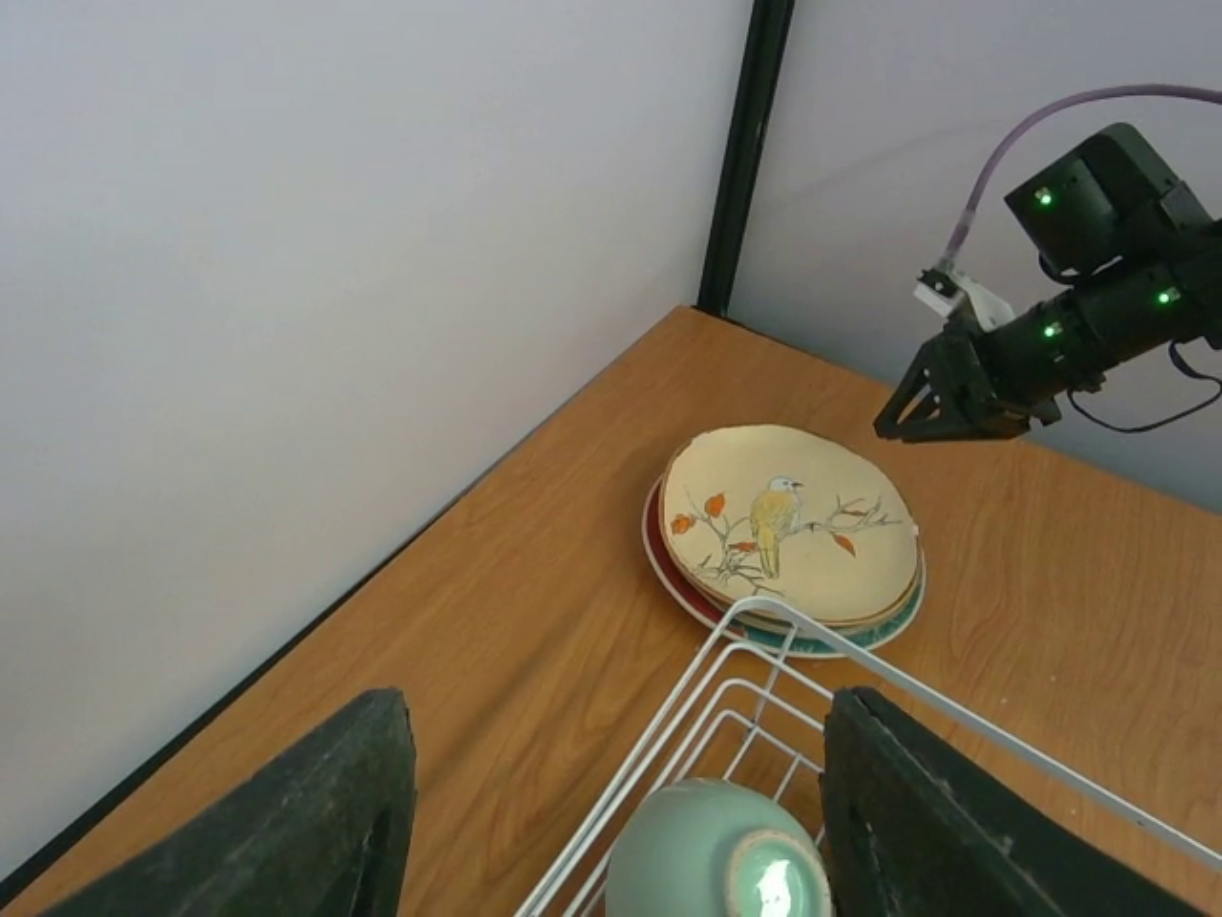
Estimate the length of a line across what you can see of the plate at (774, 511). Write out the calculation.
Actual size ~ 19.1 cm
Edge pixels: (662, 498), (917, 547)
Size in pixels = sqrt((917 - 662)**2 + (547 - 498)**2) = 260 px
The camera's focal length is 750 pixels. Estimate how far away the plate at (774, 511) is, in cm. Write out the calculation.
Distance = focal length * actual size / size in pixels = 750 * 19.1 / 260 = 55.1 cm
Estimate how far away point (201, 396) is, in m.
0.37
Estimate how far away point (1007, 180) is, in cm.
67.3
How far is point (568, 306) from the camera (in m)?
0.64
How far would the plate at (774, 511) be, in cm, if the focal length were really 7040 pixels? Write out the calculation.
Distance = focal length * actual size / size in pixels = 7040 * 19.1 / 260 = 517.2 cm
